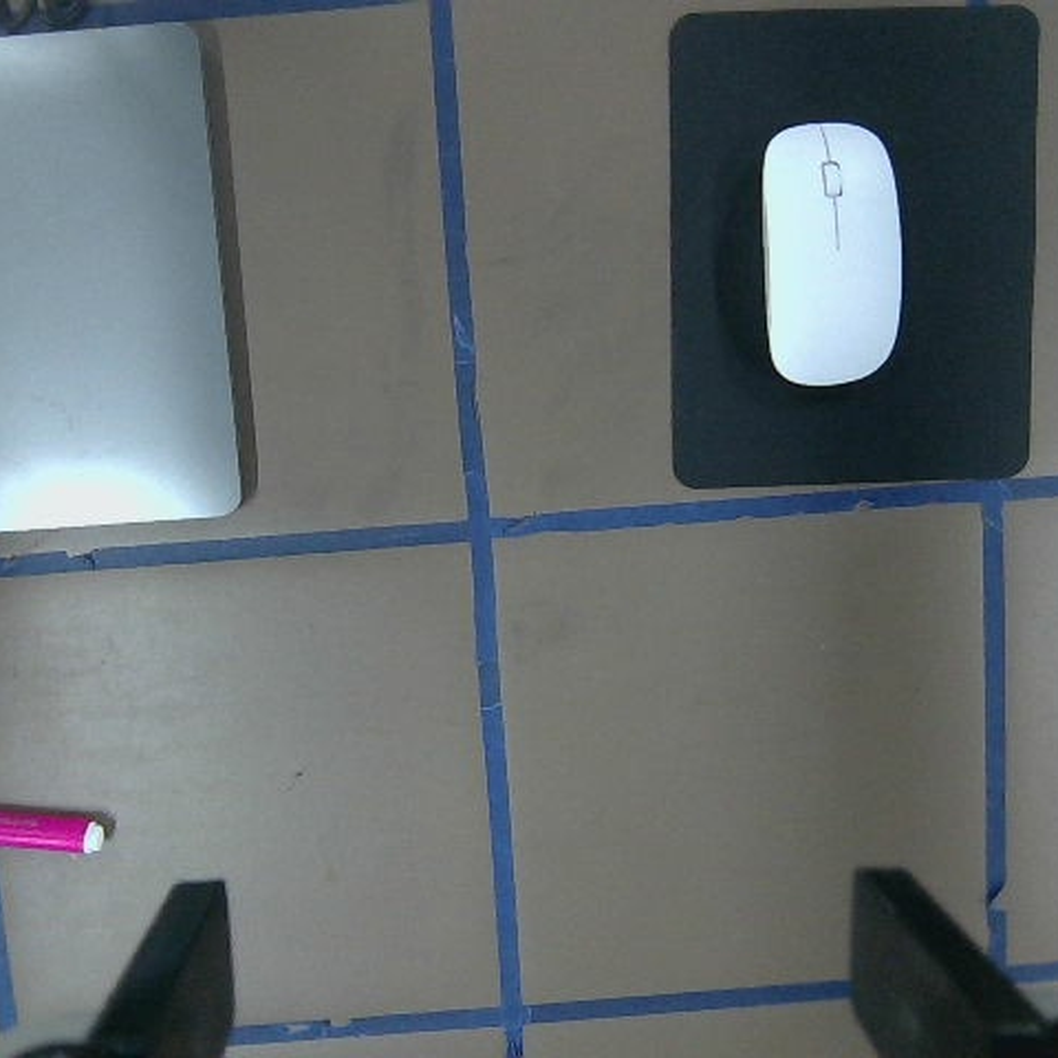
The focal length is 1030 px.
- Sanity check: how long is the mouse really in metres?
- About 0.112 meters
- Am I right that the mouse is wider than 0.1 meters?
- Nope
